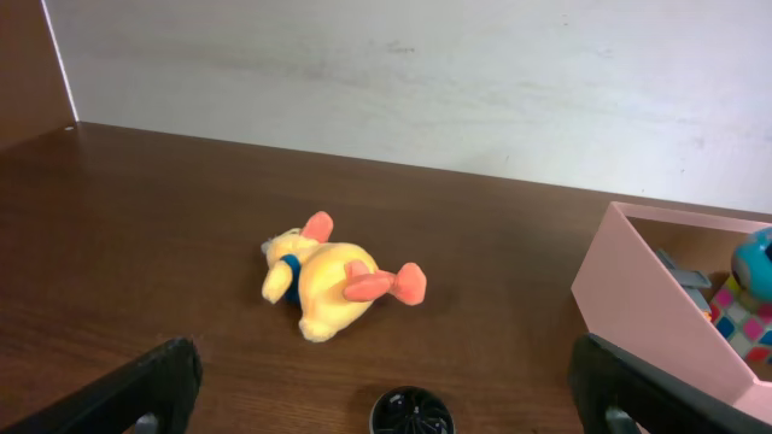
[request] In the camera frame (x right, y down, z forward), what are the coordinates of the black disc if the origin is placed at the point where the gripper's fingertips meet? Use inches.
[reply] 0.6, 3.4, 5.8
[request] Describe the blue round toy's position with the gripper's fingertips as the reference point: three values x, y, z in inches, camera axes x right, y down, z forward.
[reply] 11.4, -0.1, 8.3
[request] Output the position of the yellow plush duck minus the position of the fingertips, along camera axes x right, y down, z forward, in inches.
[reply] -1.8, 0.4, 8.0
